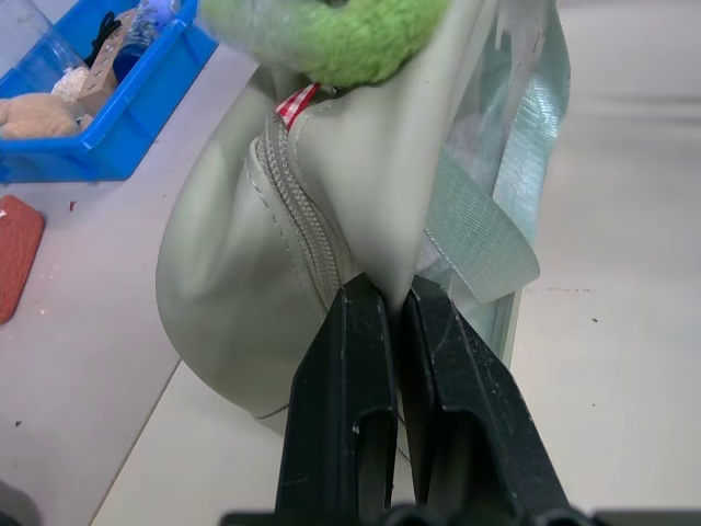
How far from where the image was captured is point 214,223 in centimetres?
10.5

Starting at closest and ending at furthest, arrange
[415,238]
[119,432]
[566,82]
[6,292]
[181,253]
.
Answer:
[415,238]
[181,253]
[566,82]
[119,432]
[6,292]

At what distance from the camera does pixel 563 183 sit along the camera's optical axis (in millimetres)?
251

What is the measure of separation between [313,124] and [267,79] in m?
0.03

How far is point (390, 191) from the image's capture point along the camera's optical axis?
8.4 centimetres

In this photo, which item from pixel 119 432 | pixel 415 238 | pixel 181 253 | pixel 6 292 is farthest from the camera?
pixel 6 292

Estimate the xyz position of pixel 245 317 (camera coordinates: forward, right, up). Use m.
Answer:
(0.114, -0.028, -0.014)

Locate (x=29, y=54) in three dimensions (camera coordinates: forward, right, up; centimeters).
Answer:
(46.7, -35.6, 23.4)

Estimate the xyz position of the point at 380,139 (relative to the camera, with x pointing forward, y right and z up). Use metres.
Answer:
(0.090, 0.006, 0.026)

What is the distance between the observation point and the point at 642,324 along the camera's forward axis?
197 mm

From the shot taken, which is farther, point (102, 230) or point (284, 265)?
point (102, 230)

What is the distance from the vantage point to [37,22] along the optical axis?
0.46 metres

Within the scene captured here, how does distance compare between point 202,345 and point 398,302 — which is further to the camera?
point 202,345

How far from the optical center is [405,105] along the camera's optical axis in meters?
0.09

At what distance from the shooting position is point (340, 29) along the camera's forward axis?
0.297 feet

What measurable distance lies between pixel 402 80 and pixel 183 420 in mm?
229

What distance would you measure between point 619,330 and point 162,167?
392mm

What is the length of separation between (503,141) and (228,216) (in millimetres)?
114

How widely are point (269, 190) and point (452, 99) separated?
1.84 inches

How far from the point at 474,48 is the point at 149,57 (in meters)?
0.42

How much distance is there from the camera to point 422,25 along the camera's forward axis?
0.296ft

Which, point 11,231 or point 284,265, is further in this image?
point 11,231

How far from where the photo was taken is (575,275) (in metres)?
0.22
